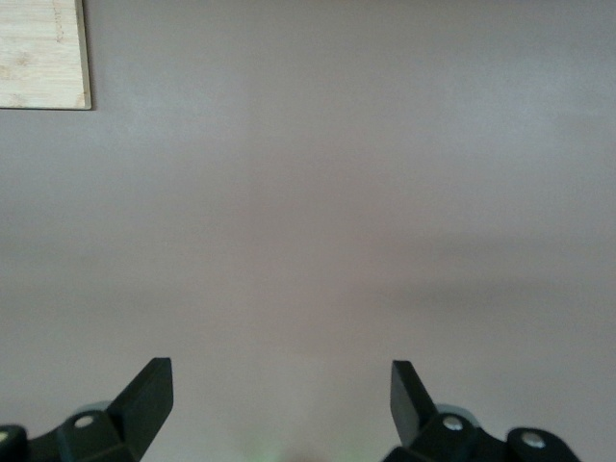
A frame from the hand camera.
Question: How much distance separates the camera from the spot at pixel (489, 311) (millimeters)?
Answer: 614 millimeters or so.

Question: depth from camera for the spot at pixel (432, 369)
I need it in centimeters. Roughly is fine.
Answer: It's 63 centimeters away.

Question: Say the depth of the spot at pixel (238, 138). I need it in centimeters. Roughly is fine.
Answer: Roughly 56 centimeters from the viewpoint.

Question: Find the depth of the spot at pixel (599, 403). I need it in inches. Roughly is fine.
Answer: That's 25 inches.

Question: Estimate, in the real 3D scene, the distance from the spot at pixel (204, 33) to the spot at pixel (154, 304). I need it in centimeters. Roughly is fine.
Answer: About 43 centimeters apart.

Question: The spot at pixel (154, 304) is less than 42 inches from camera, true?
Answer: yes

